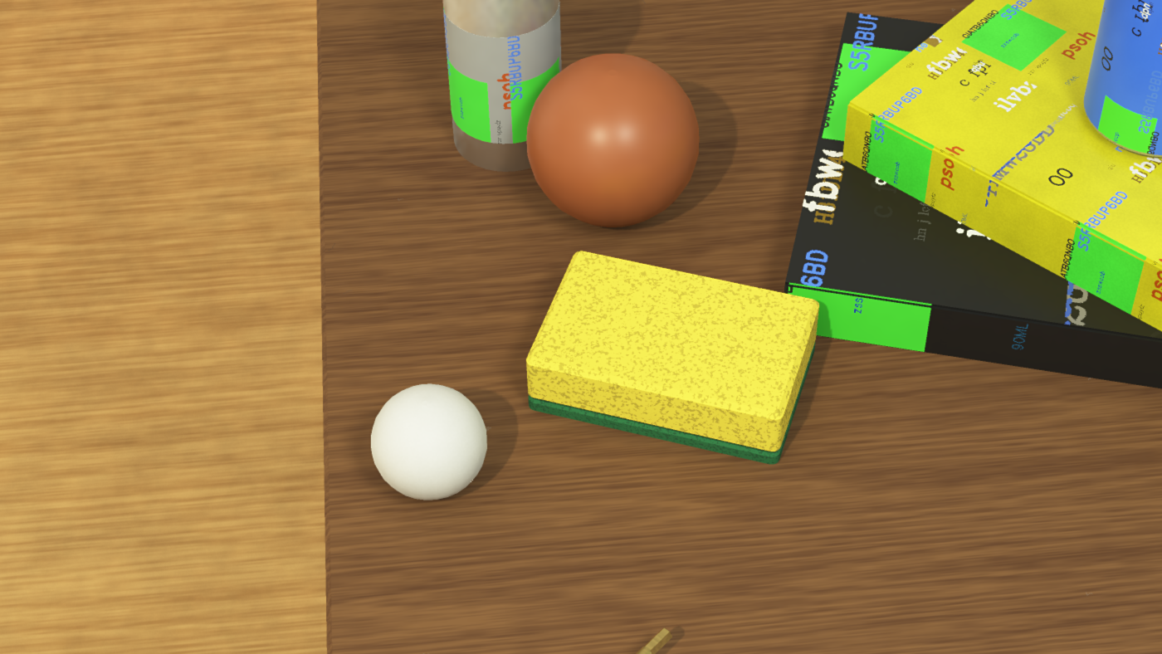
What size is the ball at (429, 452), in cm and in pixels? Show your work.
Real size ≈ 3.9 cm
Opposite edges: (429, 384), (429, 500)
Size in pixels = 500 - 384 = 116 px
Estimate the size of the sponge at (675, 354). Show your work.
Real size ≈ 9.5 cm
Opposite edges: (542, 324), (804, 384)
Size in pixels = sqrt((804 - 542)^2 + (384 - 324)^2) = 269 px
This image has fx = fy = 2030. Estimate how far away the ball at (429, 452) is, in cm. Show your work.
Depth = focal length * real size / size in pixels = 2030 * 3.9 / 116 = 68.2 cm
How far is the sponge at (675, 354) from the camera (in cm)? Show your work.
Depth = focal length * real size / size in pixels = 2030 * 9.5 / 269 = 71.7 cm
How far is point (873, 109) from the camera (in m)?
0.763
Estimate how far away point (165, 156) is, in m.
2.065
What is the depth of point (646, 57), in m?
0.870
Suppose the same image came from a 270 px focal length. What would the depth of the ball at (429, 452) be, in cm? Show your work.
Depth = focal length * real size / size in pixels = 270 * 3.9 / 116 = 9.1 cm
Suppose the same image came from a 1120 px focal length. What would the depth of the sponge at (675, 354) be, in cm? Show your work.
Depth = focal length * real size / size in pixels = 1120 * 9.5 / 269 = 39.6 cm
